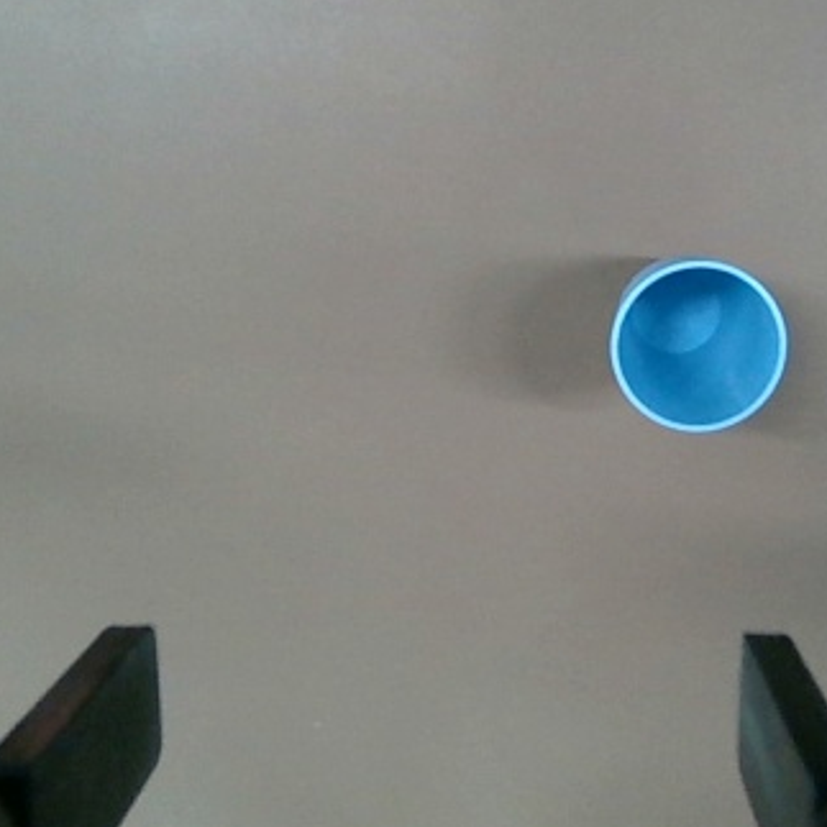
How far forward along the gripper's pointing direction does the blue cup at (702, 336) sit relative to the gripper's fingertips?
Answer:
Around 38.4 centimeters
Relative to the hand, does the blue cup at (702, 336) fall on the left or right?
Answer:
Right
